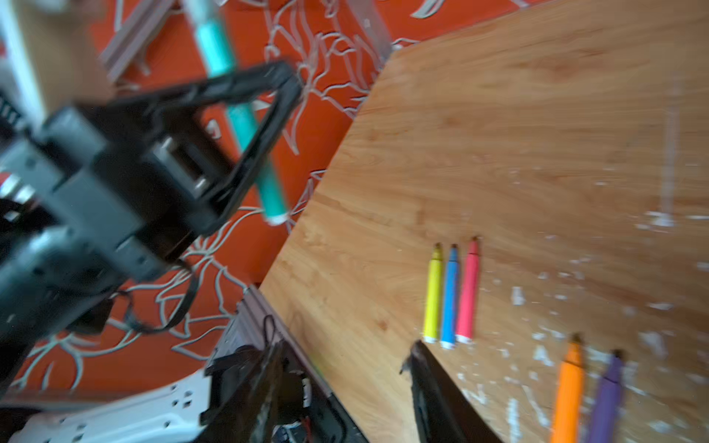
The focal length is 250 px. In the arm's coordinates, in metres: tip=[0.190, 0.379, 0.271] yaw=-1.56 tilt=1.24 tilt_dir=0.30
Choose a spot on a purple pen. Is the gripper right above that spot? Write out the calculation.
Purple pen: at (609, 395)
Spot straight below the gripper: (509, 395)
Offset right in the image ≈ 0.075 m
Offset up in the image ≈ -0.004 m
Image right, in the arm's axes = (cos(yaw), sin(yaw)) = (cos(-1.56), sin(-1.56)) = (0.011, -1.000)
Image up, in the arm's axes = (-sin(yaw), cos(yaw)) = (1.000, 0.011)
Move = offset right · image right + offset up · image up = 0.075 · (0.011, -1.000) + (-0.004) · (1.000, 0.011) = (-0.003, -0.075) m
New position = tip + move = (0.190, 0.379) + (-0.003, -0.075) = (0.187, 0.304) m
Distance to move = √((-0.003)² + (-0.075)²) = 0.075 m
Lined up (within 0.02 m)? 0.075 ≥ 0.02, so no
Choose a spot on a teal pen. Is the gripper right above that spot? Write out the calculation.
Teal pen: at (220, 62)
Spot straight below the gripper: (509, 395)
Offset right in the image ≈ -0.007 m
Offset up in the image ≈ 0.106 m
Image right, in the arm's axes = (cos(yaw), sin(yaw)) = (cos(-1.56), sin(-1.56)) = (0.011, -1.000)
Image up, in the arm's axes = (-sin(yaw), cos(yaw)) = (1.000, 0.011)
Move = offset right · image right + offset up · image up = -0.007 · (0.011, -1.000) + 0.106 · (1.000, 0.011) = (0.106, 0.008) m
New position = tip + move = (0.190, 0.379) + (0.106, 0.008) = (0.296, 0.387) m
Distance to move = √(0.106² + 0.008²) = 0.106 m
Lined up (within 0.02 m)? 0.106 ≥ 0.02, so no
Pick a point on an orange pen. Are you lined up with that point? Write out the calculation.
Orange pen: at (569, 392)
Spot straight below the gripper: (509, 395)
Offset right in the image ≈ 0.050 m
Offset up in the image ≈ -0.002 m
Image right, in the arm's axes = (cos(yaw), sin(yaw)) = (cos(-1.56), sin(-1.56)) = (0.011, -1.000)
Image up, in the arm's axes = (-sin(yaw), cos(yaw)) = (1.000, 0.011)
Move = offset right · image right + offset up · image up = 0.050 · (0.011, -1.000) + (-0.002) · (1.000, 0.011) = (-0.001, -0.050) m
New position = tip + move = (0.190, 0.379) + (-0.001, -0.050) = (0.189, 0.329) m
Distance to move = √((-0.001)² + (-0.050)²) = 0.050 m
Lined up (within 0.02 m)? 0.050 ≥ 0.02, so no
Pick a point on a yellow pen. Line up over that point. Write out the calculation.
Yellow pen: at (437, 260)
Spot straight below the gripper: (509, 395)
Offset right in the image ≈ -0.032 m
Offset up in the image ≈ 0.145 m
Image right, in the arm's axes = (cos(yaw), sin(yaw)) = (cos(-1.56), sin(-1.56)) = (0.011, -1.000)
Image up, in the arm's axes = (-sin(yaw), cos(yaw)) = (1.000, 0.011)
Move = offset right · image right + offset up · image up = -0.032 · (0.011, -1.000) + 0.145 · (1.000, 0.011) = (0.145, 0.034) m
New position = tip + move = (0.190, 0.379) + (0.145, 0.034) = (0.335, 0.413) m
Distance to move = √(0.145² + 0.034²) = 0.149 m
Lined up before the move (within 0.02 m)? 0.149 ≥ 0.02, so no
